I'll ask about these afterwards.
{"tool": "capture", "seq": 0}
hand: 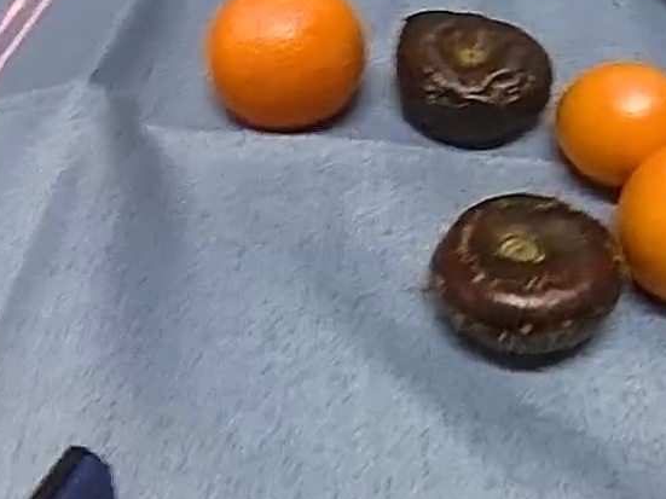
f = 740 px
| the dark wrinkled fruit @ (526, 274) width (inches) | 1.6 |
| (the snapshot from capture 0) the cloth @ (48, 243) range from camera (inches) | 6.8 |
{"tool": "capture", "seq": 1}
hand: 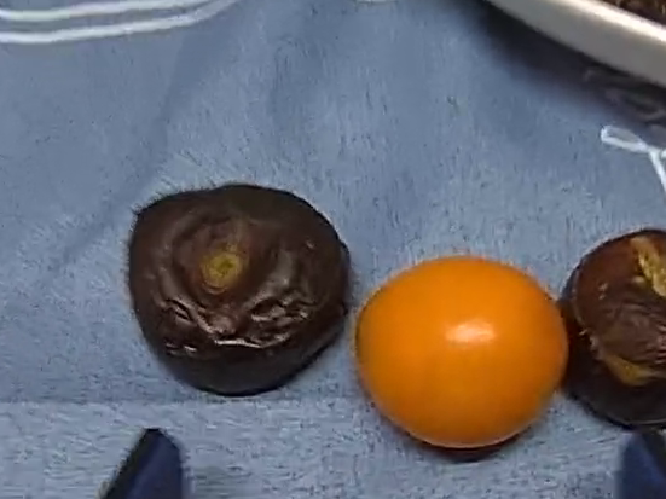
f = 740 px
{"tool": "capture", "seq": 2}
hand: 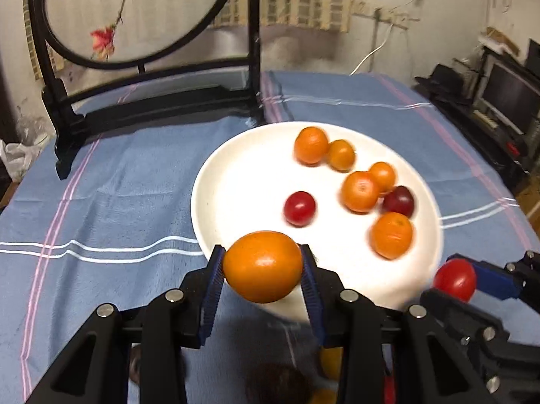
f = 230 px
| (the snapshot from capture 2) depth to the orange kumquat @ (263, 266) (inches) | 3.7 |
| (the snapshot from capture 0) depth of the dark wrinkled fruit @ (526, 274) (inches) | 6.2 |
